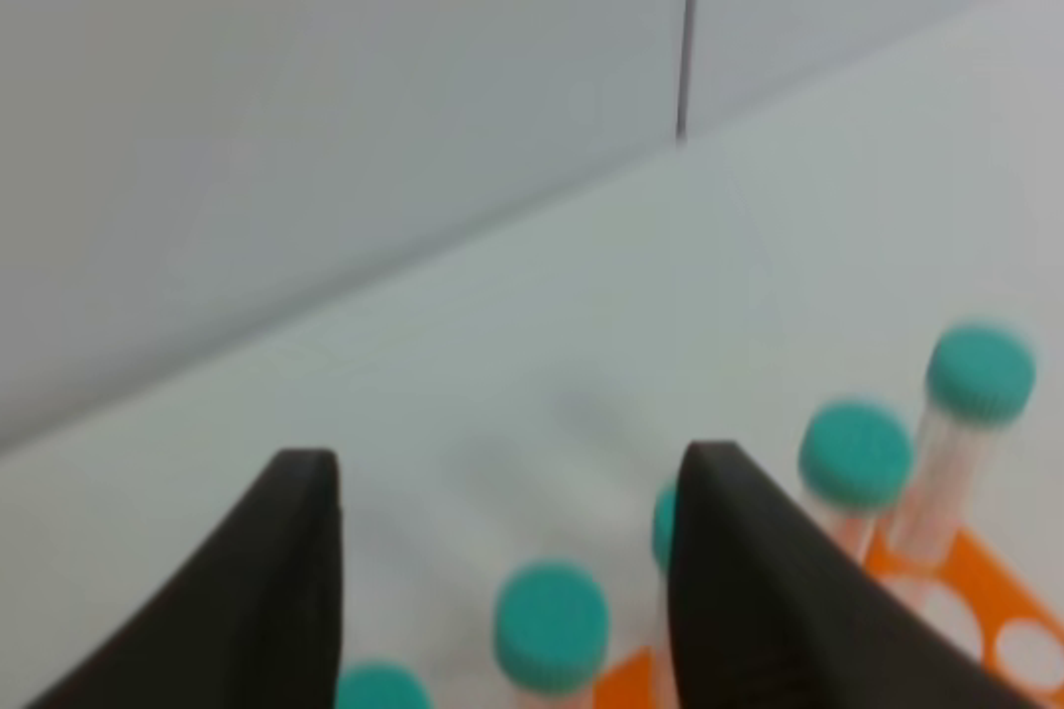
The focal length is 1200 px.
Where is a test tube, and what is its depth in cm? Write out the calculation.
Pixel: (551, 608)
Endpoints: (494, 634), (607, 634)
Size in the image = 607 - 494 = 113 px
True size: about 1.8 cm
Distance = focal length * true size / size in the image = 1200 * 1.8 / 113 = 19.1 cm
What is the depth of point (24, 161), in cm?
33.6
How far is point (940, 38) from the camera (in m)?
0.505
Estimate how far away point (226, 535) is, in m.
0.101
